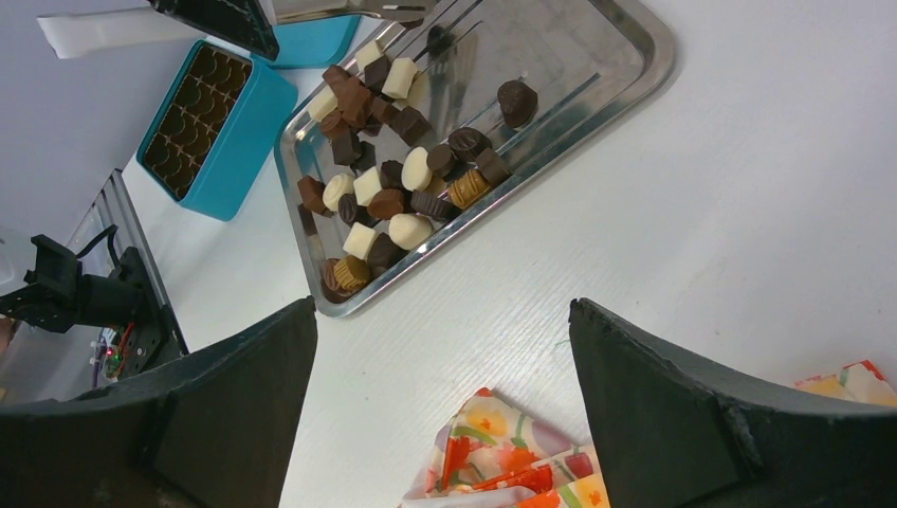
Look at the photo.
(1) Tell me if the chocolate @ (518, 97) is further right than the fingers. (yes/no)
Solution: Yes
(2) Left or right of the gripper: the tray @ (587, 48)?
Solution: Right
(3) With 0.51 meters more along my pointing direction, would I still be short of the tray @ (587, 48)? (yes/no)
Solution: No
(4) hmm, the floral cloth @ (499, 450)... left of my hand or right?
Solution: Right
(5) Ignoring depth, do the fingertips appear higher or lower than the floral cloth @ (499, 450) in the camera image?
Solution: Higher
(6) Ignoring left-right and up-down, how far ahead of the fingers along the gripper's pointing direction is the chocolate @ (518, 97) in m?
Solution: 0.228 meters
